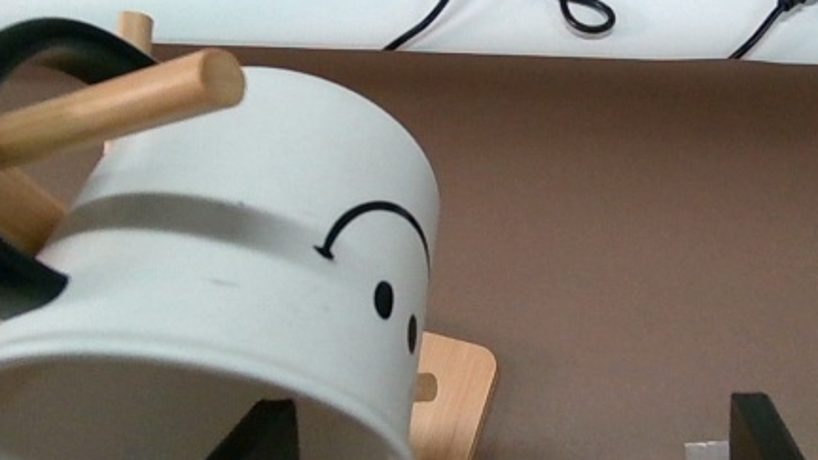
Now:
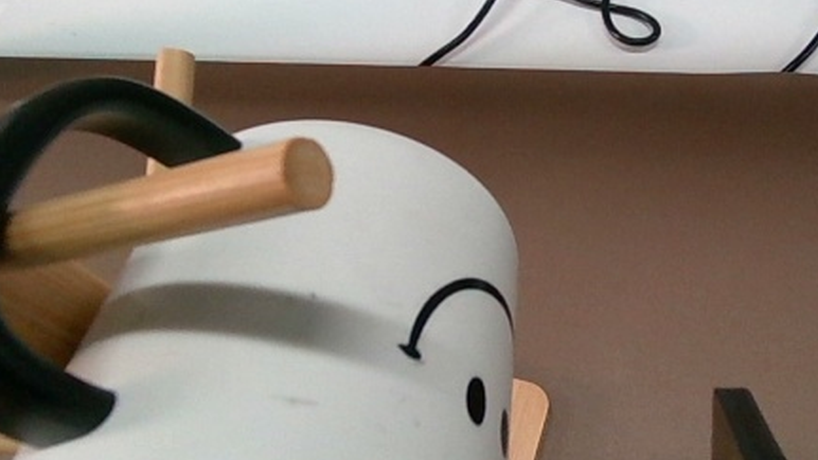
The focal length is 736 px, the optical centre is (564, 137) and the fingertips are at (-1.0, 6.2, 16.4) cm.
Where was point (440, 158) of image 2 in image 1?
[364, 102]
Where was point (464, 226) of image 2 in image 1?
[383, 159]
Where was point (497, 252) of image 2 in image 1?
[414, 185]
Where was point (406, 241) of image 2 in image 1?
[326, 165]
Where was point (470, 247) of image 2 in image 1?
[387, 176]
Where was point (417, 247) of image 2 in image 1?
[336, 171]
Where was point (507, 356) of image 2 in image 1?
[419, 273]
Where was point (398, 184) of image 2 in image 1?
[322, 119]
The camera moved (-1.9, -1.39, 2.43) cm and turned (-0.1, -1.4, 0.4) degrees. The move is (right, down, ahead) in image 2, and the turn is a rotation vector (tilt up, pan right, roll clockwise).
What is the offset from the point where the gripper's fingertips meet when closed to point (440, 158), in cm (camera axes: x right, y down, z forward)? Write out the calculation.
Same point in image 1: (364, 102)
Lens distortion: small
Corrected for the turn = (364, 102) rotated by (0.1, 1.4, -0.4) degrees = (383, 102)
Disparity in x = 383 − 440 = -57 px
Pixels from centre = 383 − 564 = -181 px
Depth = (focal length × move right − pixels from centre × move ahead) / disparity = (736 × (-1.9) − (-181) × 2.43) / (-57) = (-1398.4 − (-439.83)) / (-57) = -958.57 / (-57) = 16.8 cm
Right of the camera = (x − centre x) × depth / focal length = (440 − 564) × 16.8 / 736 = -2.8 cm
Down from the camera = (y − centre y) × depth / focal length = (158 − 137) × 16.8 / 736 = 0.5 cm
From the fingertips = (right, down, depth) − fingertips = (-2.8, 0.5, 16.8) − (-1.0, 6.2, 16.4) = (-1.8, -5.7, 0.4) cm
If I closed now, would that point be between the fingertips? no
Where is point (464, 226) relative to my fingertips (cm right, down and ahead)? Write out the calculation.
Same point in image 1: (383, 159)
Lens distortion: small
Corrected for the turn = (383, 159) rotated by (0.1, 1.4, -0.4) degrees = (402, 159)
Disparity in y = 159 − 226 = -67 px
Pixels from centre = 159 − 137 = 22 px
Depth = (focal length × move down − pixels from centre × move ahead) / disparity = (736 × (-1.39) − 22 × 2.43) / (-67) = (-1023.04 − 53.46) / (-67) = -1076.5 / (-67) = 16.1 cm
Right of the camera = (x − centre x) × depth / focal length = (464 − 564) × 16.1 / 736 = -2.2 cm
Down from the camera = (y − centre y) × depth / focal length = (226 − 137) × 16.1 / 736 = 1.9 cm
From the fingertips = (right, down, depth) − fingertips = (-2.2, 1.9, 16.1) − (-1.0, 6.2, 16.4) = (-1.2, -4.3, -0.3) cm
If I closed now, would that point be between the fingertips? no
